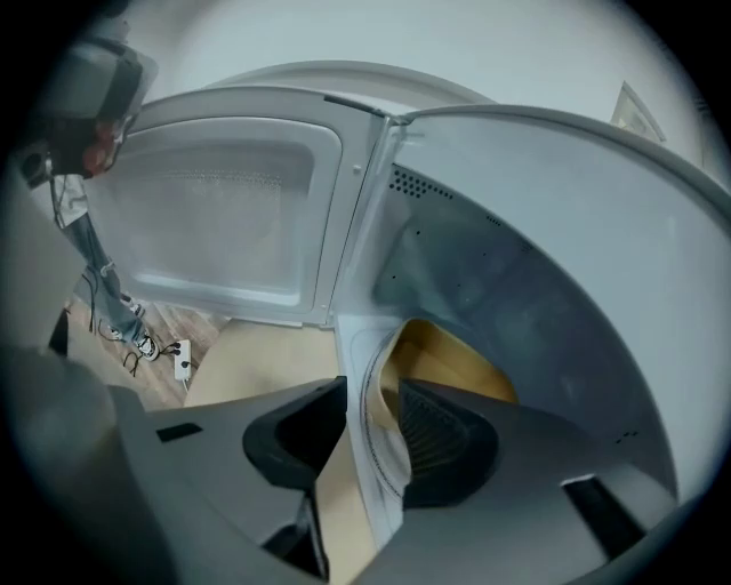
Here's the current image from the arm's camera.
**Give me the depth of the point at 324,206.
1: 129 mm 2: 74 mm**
1: 129 mm

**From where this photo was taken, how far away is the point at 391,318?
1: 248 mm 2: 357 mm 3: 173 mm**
1: 248 mm

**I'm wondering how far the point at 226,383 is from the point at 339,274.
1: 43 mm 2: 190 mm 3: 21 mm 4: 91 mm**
2: 190 mm

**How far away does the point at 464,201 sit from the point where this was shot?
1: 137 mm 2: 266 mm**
1: 137 mm

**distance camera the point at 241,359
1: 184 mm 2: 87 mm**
1: 184 mm

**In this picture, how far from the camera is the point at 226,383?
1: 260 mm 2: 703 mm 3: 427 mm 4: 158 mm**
4: 158 mm

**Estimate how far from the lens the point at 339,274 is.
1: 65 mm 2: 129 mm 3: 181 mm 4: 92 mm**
3: 181 mm

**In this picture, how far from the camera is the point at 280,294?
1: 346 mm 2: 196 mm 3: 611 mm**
2: 196 mm

